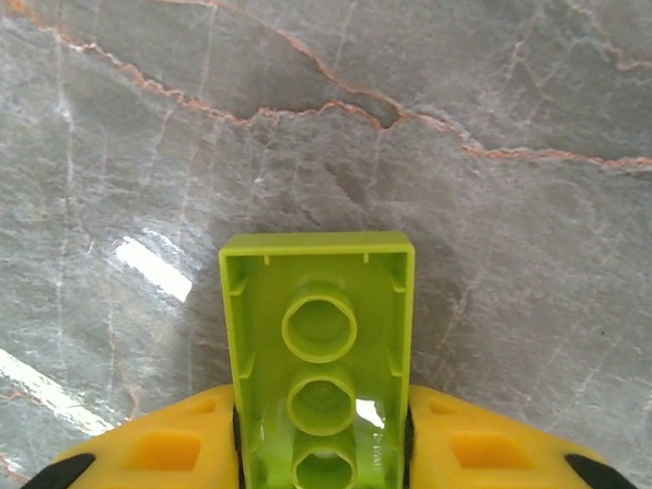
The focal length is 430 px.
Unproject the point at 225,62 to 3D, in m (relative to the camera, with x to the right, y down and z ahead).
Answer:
(-0.017, -0.031, 0.074)

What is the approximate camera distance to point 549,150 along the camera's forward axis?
0.252ft

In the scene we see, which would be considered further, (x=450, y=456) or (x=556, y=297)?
(x=556, y=297)

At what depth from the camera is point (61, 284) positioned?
0.283 ft

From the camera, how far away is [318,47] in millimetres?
73

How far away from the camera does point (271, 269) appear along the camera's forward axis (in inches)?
3.06

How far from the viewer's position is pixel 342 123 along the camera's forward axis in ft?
0.25

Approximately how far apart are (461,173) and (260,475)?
75 mm

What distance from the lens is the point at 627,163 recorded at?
77 millimetres

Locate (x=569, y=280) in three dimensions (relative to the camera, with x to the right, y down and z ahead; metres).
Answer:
(0.048, 0.007, 0.084)

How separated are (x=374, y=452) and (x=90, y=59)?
0.09 m

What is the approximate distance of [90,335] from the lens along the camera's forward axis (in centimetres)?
9.0

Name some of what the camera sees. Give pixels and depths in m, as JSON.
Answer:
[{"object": "lime green brick", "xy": [317, 349], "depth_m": 0.078}]

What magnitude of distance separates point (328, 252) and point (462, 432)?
0.121ft

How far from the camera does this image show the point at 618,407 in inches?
3.65

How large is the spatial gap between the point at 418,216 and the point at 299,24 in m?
0.04
